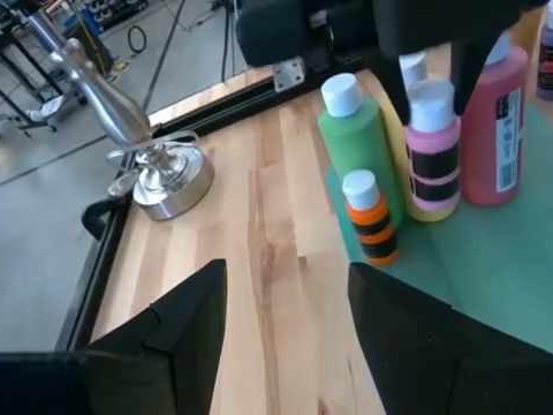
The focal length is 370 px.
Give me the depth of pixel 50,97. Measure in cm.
390.5
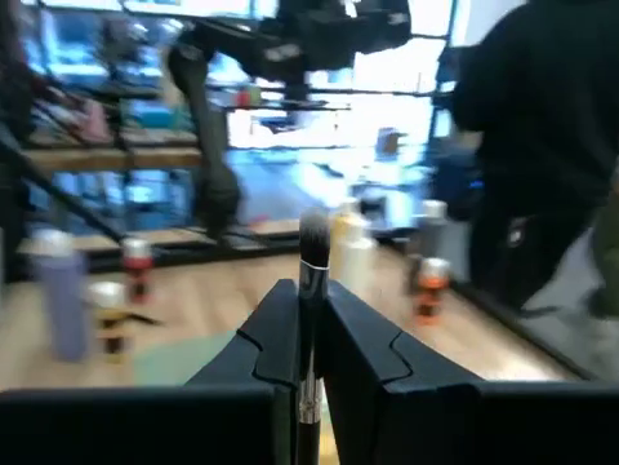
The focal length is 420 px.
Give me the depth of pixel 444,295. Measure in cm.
75.0
